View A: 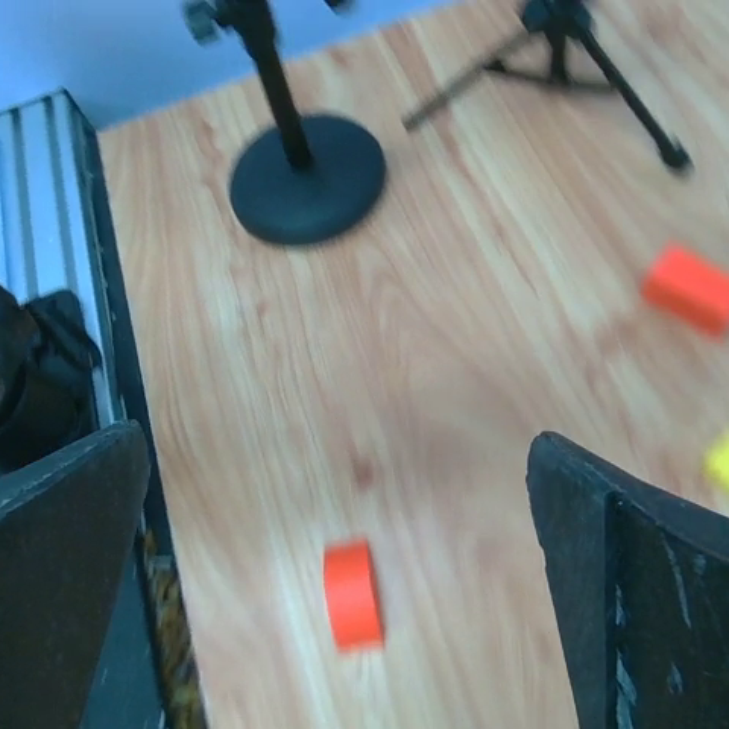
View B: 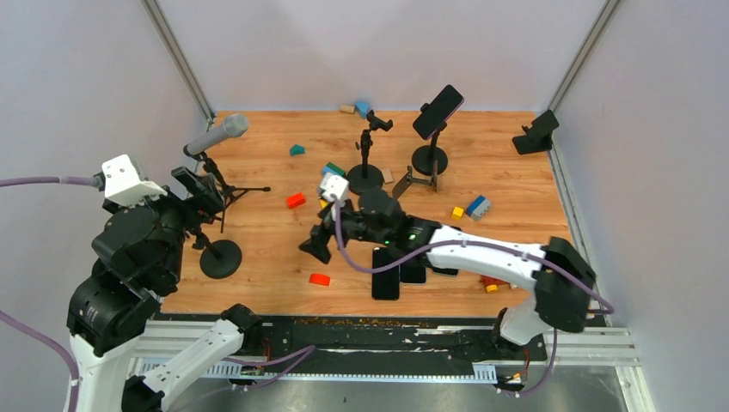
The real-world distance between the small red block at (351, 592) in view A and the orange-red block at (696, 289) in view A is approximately 24.7 centimeters.
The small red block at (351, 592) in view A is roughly 2.7 centimeters across.
